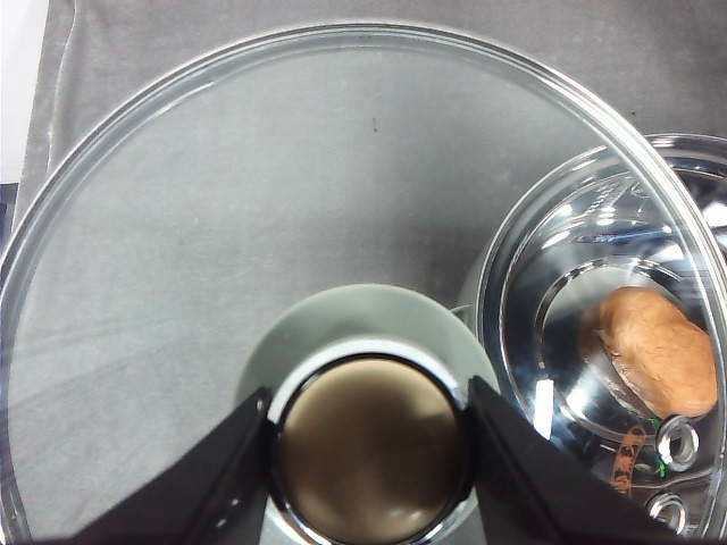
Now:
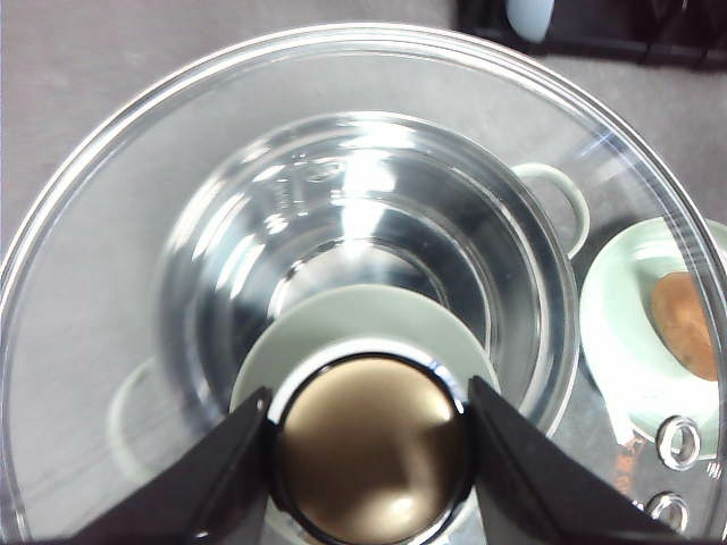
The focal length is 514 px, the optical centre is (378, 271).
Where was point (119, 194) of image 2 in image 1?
[428, 161]
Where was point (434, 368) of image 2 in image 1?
moved
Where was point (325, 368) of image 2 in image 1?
moved
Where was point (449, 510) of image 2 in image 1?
on the gripper
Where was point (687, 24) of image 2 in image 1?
out of view
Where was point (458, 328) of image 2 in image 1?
moved
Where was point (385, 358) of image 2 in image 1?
moved
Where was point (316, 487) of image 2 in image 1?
on the gripper
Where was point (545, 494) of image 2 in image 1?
on the gripper
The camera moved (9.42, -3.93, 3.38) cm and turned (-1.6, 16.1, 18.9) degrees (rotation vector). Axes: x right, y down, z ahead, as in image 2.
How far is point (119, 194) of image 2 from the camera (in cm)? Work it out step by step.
Same point in image 1: (428, 161)
Lens distortion: small
Corrected for the turn = (428, 161) rotated by (1.6, -16.1, -18.9) degrees = (242, 157)
Disparity in x = 242 − 119 = 123 px
Pixels from centre = 242 − 378 = -136 px
Depth = (focal length × move right − pixels from centre × move ahead) / disparity = (514 × 9.42 − (-136) × 3.38) / 123 = (4841.88 − (-459.68)) / 123 = 5301.56 / 123 = 43.1 cm
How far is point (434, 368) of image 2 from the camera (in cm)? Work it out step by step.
Same point in image 1: it moved, so can't triangulate
Depth ≈ 9.3 cm
